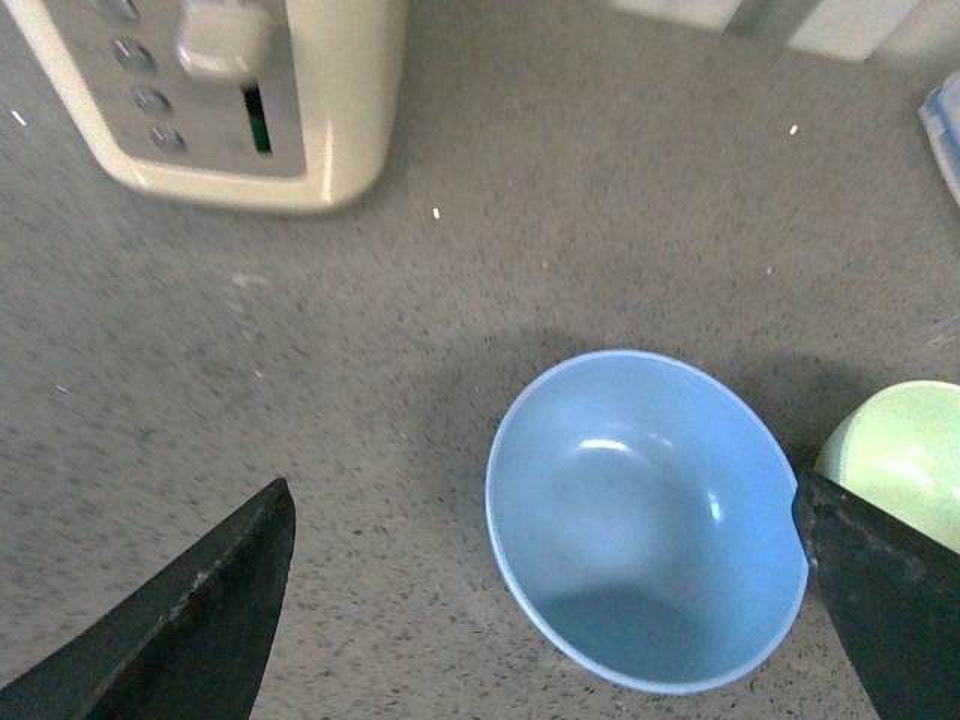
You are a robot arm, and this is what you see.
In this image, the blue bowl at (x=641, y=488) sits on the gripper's right.
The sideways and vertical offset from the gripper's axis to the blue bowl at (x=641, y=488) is 7.3 cm right and 13.5 cm down.
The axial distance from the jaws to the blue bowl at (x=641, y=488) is 15.5 cm.
